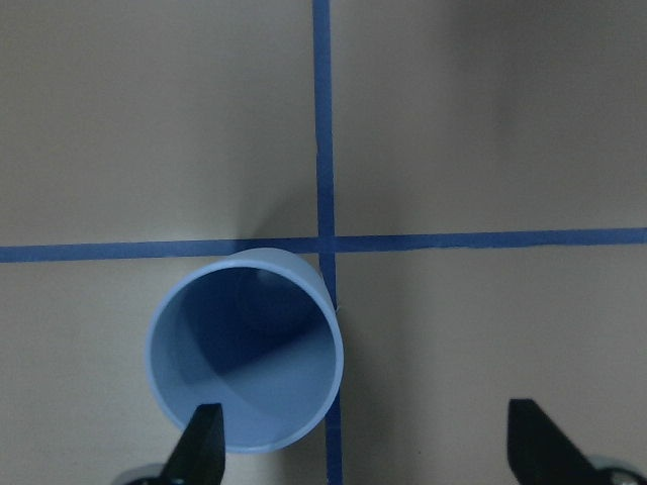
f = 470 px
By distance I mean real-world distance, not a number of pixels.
Q: Work out how far the spot at (362, 70) is from the spot at (70, 257). Tell me briefly.
A: Best guess: 8.2 inches.
Q: Tell me how much more distant the spot at (84, 357) is than the spot at (571, 464). Answer in a sentence.
A: The spot at (84, 357) sits 7.2 inches further back.
Q: What's the z-distance of the spot at (389, 56) from the camera? Answer in a sentence.
A: That's 10.6 inches.
Q: Camera-to-spot at (70, 257) range? Tell me briefly.
A: 11.2 inches from the camera.
Q: 6 inches: is the spot at (411, 434) farther than that from the camera?
A: Yes.
